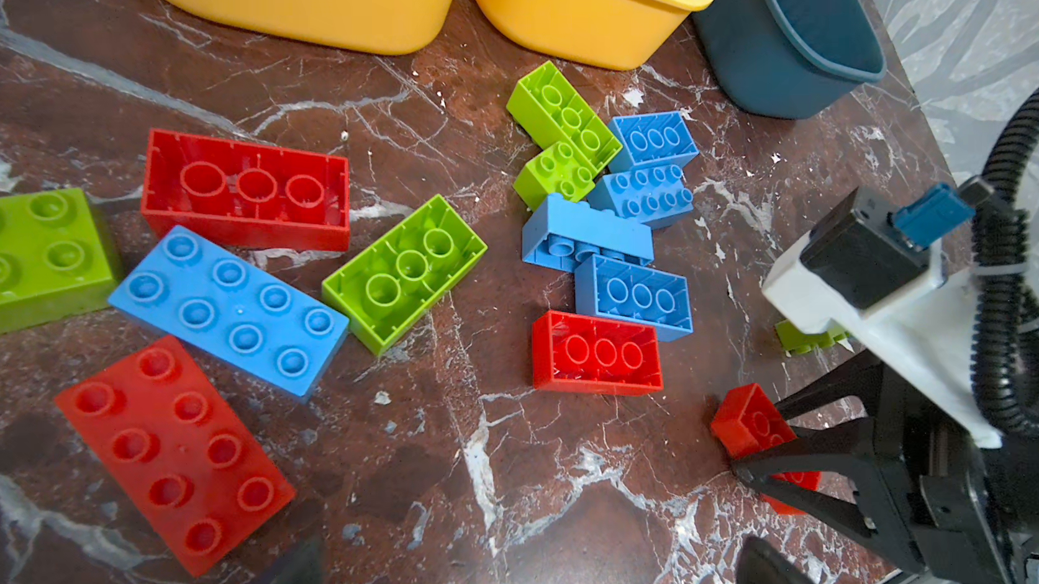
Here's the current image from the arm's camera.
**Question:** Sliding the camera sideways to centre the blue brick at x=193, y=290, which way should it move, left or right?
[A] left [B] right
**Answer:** A

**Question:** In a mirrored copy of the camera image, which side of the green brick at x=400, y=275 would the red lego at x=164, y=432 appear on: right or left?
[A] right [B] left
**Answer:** A

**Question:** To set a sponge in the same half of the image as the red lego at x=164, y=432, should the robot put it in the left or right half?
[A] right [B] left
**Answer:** B

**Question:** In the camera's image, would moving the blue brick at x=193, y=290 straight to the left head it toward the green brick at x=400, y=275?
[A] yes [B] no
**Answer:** B

